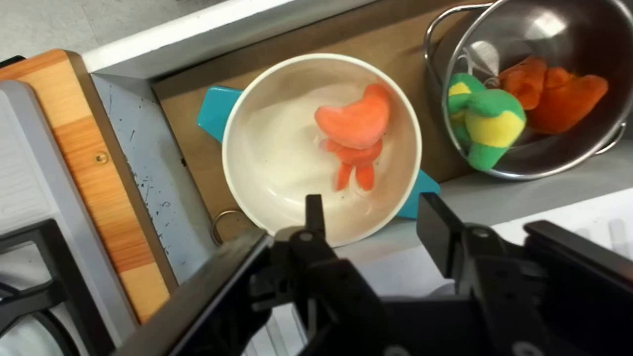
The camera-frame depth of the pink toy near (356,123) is 9.3 inches.
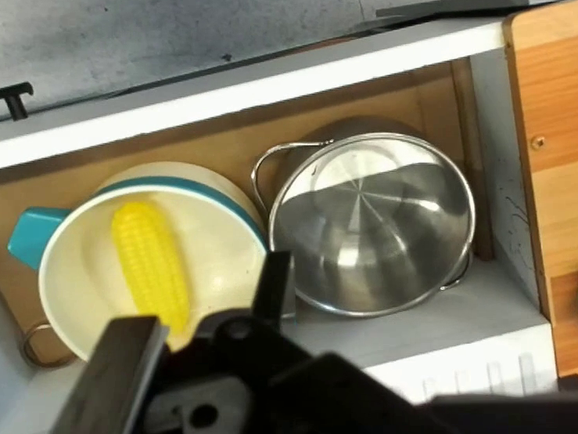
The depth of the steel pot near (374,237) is 14.3 inches.
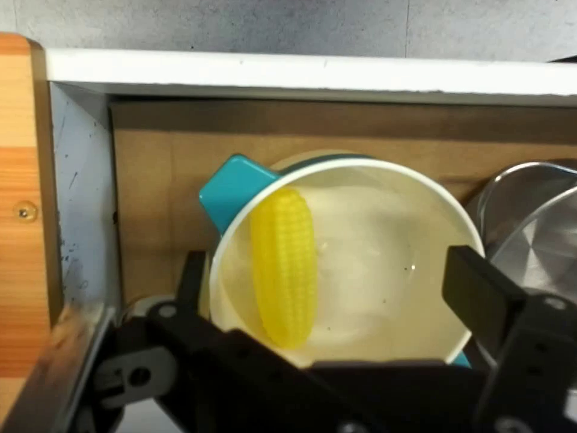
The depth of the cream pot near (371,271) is 10.3 inches.
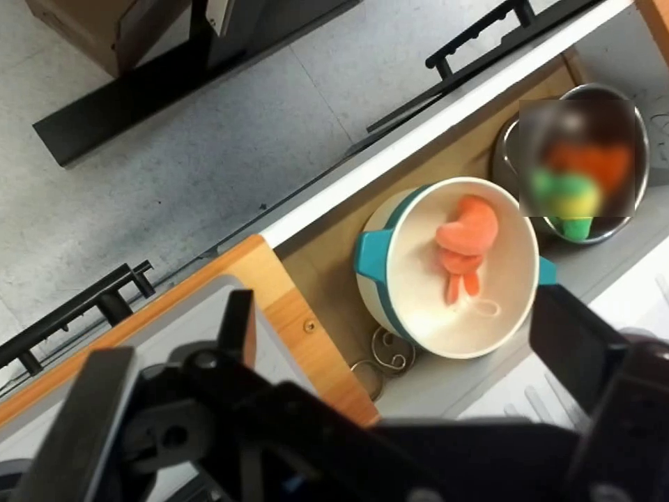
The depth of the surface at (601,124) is 16.1 inches.
